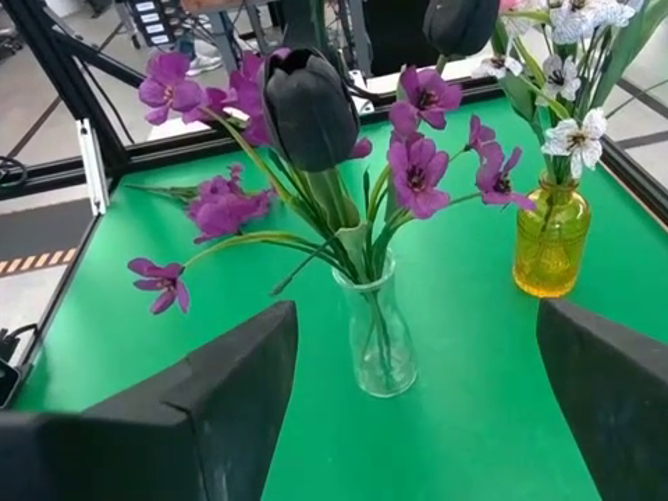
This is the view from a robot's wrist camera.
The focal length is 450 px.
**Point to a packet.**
not visible

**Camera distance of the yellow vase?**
16.1 inches

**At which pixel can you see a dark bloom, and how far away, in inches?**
column 308, row 113, 6.0 inches

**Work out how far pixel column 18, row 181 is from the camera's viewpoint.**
33.0 inches

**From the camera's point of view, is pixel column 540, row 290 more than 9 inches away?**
yes

